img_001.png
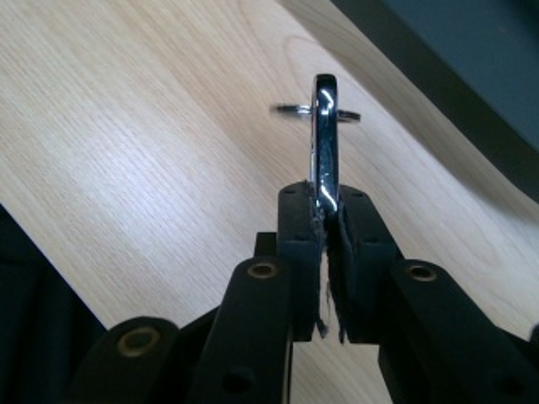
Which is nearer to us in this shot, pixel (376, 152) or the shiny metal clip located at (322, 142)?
The shiny metal clip located at (322, 142)
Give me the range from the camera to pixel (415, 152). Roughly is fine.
Around 6 inches
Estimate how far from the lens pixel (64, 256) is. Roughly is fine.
Around 6 inches
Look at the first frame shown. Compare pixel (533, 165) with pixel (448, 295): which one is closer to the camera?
Pixel (448, 295)
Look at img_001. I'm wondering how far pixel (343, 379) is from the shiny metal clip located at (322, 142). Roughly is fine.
Around 4 inches
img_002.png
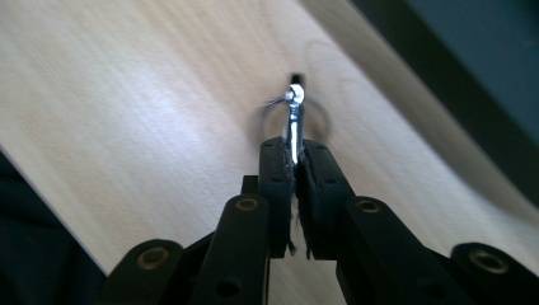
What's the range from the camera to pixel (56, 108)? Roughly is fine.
Around 5 inches
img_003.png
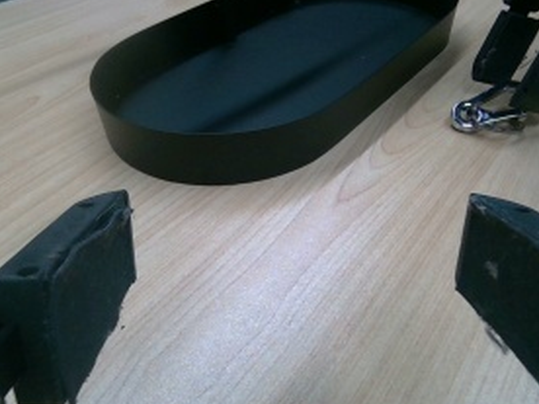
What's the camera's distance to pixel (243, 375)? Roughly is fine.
Around 6 inches
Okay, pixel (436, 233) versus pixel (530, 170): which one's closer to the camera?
Pixel (436, 233)
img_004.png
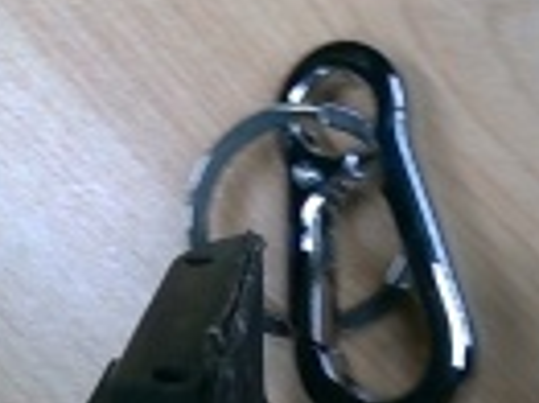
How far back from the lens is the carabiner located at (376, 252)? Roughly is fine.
Around 5 inches
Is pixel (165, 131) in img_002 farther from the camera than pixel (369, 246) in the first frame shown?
Yes
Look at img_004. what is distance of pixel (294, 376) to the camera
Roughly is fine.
Around 5 inches
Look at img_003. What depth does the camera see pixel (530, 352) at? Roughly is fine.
Around 3 inches
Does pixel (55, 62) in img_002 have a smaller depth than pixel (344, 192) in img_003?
Yes
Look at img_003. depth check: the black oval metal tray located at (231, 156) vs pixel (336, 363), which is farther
The black oval metal tray located at (231, 156)
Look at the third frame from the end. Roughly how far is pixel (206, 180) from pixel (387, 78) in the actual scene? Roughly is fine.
Around 4 inches
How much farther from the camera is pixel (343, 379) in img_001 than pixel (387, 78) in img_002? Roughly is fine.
1 inch
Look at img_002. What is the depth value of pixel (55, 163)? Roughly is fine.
Around 5 inches
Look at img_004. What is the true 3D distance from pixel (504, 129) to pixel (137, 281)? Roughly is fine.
Around 2 inches
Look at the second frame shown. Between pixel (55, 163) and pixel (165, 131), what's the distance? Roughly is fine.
Around 2 inches
